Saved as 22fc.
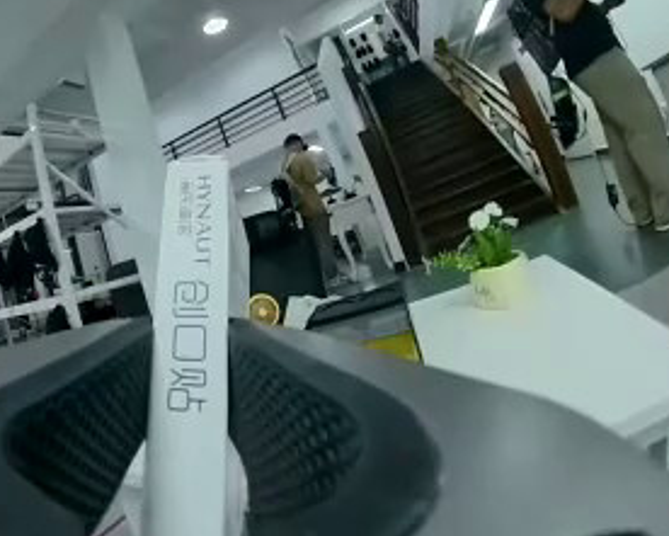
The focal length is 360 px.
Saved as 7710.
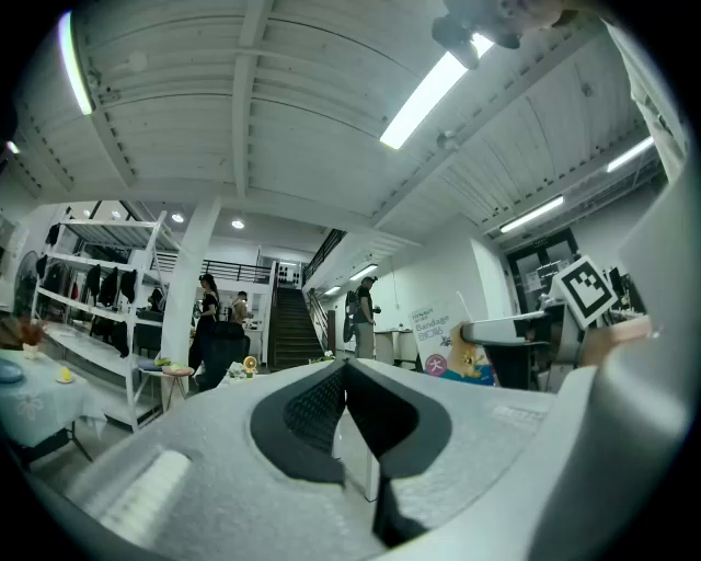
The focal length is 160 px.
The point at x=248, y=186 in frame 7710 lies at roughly 1.90m from the camera.
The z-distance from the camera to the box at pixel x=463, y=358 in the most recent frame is 0.18m.
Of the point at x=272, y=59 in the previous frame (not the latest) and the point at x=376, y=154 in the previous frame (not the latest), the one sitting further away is the point at x=272, y=59 in the previous frame (not the latest).
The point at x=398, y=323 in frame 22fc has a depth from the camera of 0.69m.
